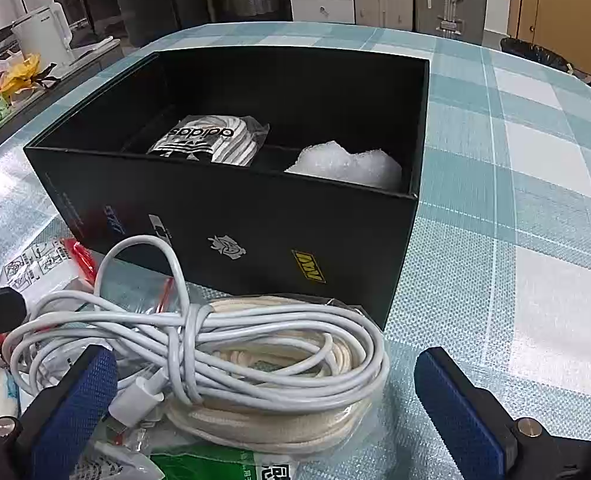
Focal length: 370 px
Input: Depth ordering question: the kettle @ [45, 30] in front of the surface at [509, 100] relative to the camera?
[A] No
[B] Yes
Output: [A]
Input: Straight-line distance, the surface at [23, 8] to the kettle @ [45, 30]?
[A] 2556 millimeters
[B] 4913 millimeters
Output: [A]
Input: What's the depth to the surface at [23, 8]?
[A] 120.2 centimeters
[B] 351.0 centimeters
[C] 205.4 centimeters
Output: [C]
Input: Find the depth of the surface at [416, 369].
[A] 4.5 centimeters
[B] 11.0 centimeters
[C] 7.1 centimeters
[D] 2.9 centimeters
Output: [B]
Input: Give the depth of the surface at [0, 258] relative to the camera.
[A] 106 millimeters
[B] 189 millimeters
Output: [B]
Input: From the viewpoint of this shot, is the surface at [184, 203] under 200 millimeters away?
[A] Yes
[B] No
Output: [A]
